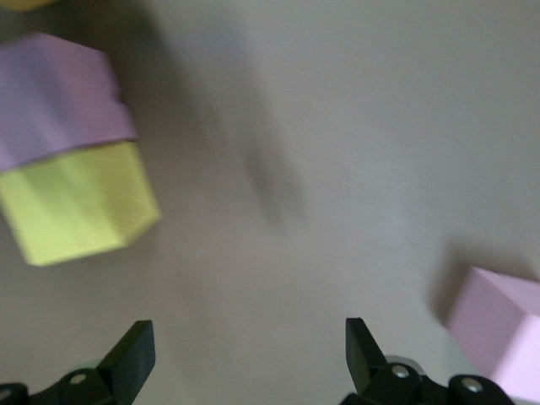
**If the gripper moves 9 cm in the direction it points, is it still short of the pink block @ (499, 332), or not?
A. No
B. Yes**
A.

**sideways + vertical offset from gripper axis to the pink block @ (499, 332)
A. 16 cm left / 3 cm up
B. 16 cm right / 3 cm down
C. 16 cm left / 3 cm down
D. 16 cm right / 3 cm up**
B.

